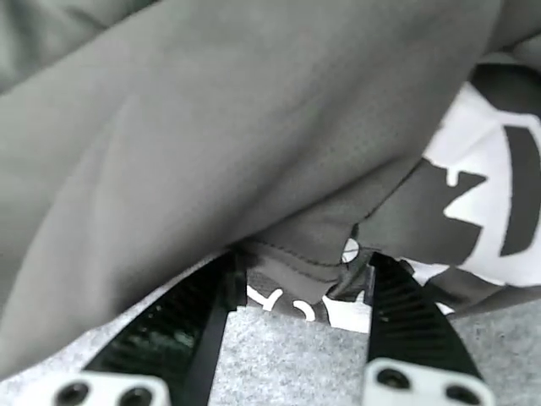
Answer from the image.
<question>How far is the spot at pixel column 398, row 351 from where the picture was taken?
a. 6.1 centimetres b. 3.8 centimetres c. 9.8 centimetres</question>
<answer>c</answer>
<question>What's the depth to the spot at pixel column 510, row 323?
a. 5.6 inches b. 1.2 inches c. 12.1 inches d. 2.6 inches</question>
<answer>a</answer>
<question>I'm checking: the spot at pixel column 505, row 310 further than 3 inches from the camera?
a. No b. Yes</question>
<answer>b</answer>
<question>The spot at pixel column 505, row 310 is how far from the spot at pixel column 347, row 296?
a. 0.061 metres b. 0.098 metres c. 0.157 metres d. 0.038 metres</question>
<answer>a</answer>
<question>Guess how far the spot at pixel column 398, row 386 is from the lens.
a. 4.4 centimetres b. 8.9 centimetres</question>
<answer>b</answer>
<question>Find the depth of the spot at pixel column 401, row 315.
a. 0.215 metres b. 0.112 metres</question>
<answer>b</answer>
